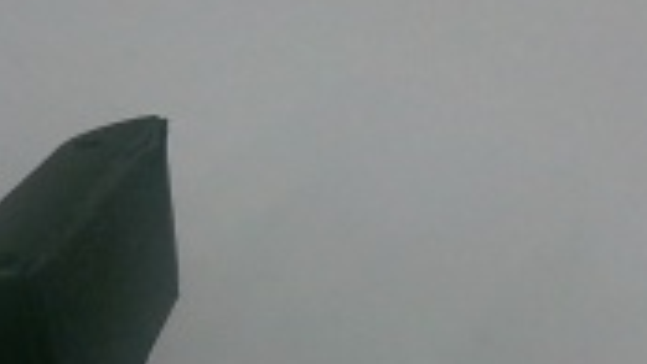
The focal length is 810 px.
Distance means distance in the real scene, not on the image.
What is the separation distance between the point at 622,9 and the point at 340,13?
0.087m

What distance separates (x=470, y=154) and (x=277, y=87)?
5.4cm

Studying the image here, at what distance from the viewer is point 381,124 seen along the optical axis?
20.7 centimetres

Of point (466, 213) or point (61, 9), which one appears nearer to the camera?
point (466, 213)

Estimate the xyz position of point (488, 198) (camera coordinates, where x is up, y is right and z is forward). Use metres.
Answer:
(-0.004, 0.040, 0.190)

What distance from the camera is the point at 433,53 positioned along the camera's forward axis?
8.91 inches

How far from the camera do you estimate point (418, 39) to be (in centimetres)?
23.1

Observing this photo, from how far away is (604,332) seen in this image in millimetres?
165

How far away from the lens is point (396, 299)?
17.1 cm

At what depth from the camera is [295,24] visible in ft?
0.770

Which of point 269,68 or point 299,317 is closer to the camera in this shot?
point 299,317

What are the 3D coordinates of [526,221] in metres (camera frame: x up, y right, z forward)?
(-0.009, 0.048, 0.186)

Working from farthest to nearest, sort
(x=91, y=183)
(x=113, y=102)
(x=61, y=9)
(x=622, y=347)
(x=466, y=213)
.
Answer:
1. (x=61, y=9)
2. (x=113, y=102)
3. (x=466, y=213)
4. (x=622, y=347)
5. (x=91, y=183)

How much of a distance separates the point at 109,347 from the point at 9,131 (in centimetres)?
13.0

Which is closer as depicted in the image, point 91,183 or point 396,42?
point 91,183

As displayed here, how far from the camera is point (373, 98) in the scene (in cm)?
21.3

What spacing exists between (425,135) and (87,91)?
88 mm

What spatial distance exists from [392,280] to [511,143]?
5.4cm

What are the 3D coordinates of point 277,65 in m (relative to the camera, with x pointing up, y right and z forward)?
(0.032, -0.012, 0.222)

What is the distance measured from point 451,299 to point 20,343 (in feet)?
0.363

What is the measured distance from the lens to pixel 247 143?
7.96 inches

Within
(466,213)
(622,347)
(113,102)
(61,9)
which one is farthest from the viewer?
(61,9)

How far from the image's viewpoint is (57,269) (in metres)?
0.077
